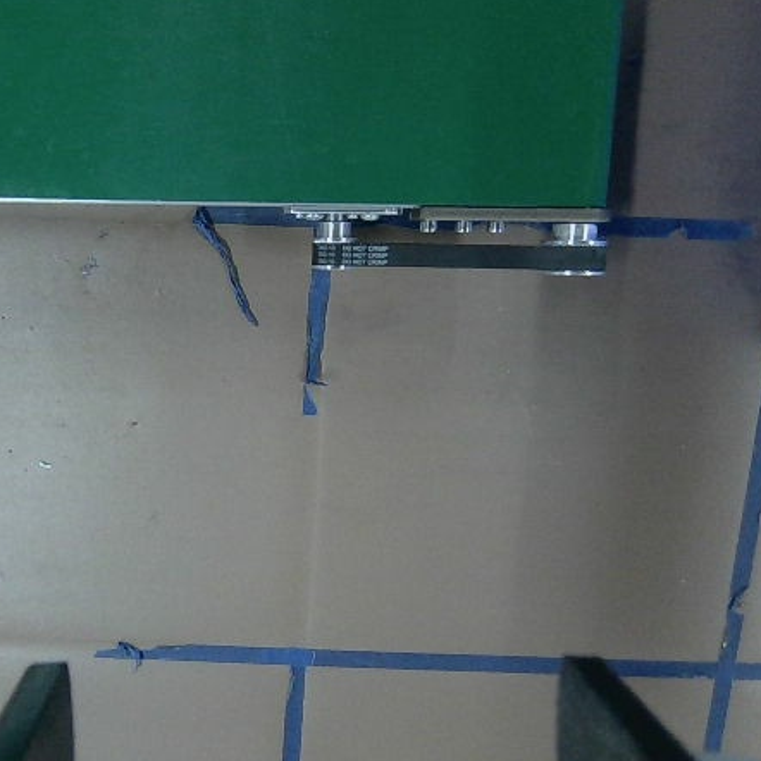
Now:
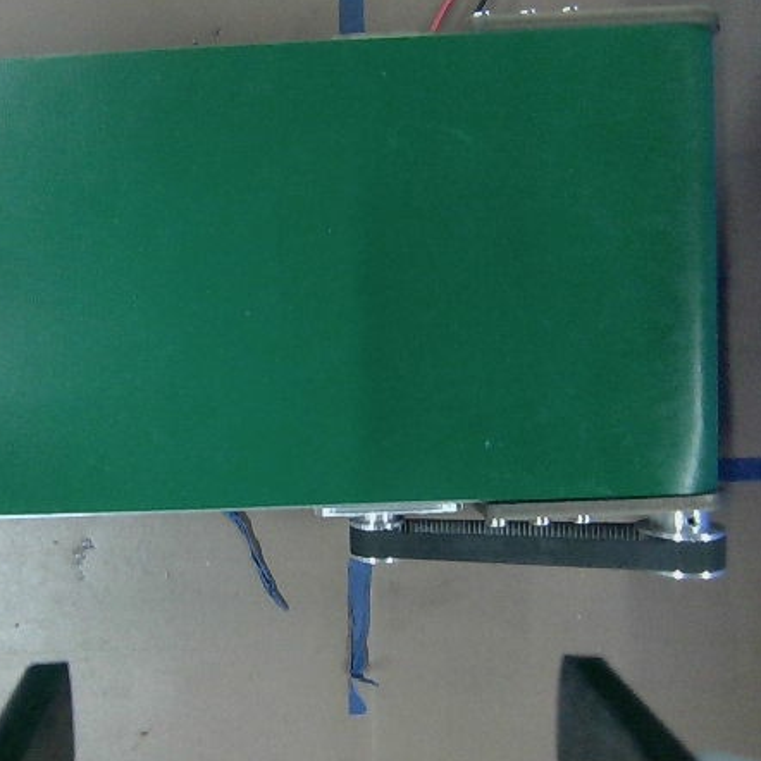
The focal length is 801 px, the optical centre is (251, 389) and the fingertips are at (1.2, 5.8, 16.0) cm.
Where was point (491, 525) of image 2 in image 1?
[425, 230]
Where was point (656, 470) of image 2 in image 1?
[557, 181]
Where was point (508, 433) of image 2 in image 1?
[436, 131]
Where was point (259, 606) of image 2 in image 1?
[233, 321]
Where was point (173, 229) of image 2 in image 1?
out of view
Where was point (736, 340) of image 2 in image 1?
[644, 114]
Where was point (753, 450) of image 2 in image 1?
[648, 211]
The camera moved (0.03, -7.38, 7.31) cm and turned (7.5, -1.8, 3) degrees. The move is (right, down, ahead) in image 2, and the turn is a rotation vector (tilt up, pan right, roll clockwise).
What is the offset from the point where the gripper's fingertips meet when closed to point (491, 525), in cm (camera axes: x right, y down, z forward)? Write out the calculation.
Match in image 1: (425, 230)
Lens distortion: small
With the camera's turn undone = (425, 230) rotated by (-7.5, 1.8, -3) degrees = (442, 327)
Disparity in y = 327 - 525 = -198 px
Pixels from centre = 327 - 389 = -62 px
Depth = (focal length * move down - pixels from centre * move ahead) / disparity = (801 * (-7.38) - (-62) * 7.31) / (-198) = (-5911.38 - (-453.22)) / (-198) = -5458.16 / (-198) = 27.6 cm
Right of the camera = (x - centre x) * depth / focal length = (491 - 251) * 27.6 / 801 = 8.3 cm
Down from the camera = (y - centre y) * depth / focal length = (525 - 389) * 27.6 / 801 = 4.7 cm
From the fingertips = (right, down, depth) - fingertips = (8.3, 4.7, 27.6) - (1.2, 5.8, 16.0) = (7.1, -1.1, 11.6) cm
Is that point where the fingertips would close? no
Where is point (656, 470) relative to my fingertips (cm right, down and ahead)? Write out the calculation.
Match in image 1: (557, 181)
Lens distortion: small
With the camera's turn undone = (557, 181) rotated by (-7.5, 1.8, -3) degrees = (569, 272)
Disparity in y = 272 - 470 = -198 px
Pixels from centre = 272 - 389 = -117 px
Depth = (focal length * move down - pixels from centre * move ahead) / disparity = (801 * (-7.38) - (-117) * 7.31) / (-198) = (-5911.38 - (-855.27)) / (-198) = -5056.11 / (-198) = 25.5 cm
Right of the camera = (x - centre x) * depth / focal length = (656 - 251) * 25.5 / 801 = 12.9 cm
Down from the camera = (y - centre y) * depth / focal length = (470 - 389) * 25.5 / 801 = 2.6 cm
From the fingertips = (right, down, depth) - fingertips = (12.9, 2.6, 25.5) - (1.2, 5.8, 16.0) = (11.7, -3.2, 9.5) cm
Is that point where the fingertips would close? no
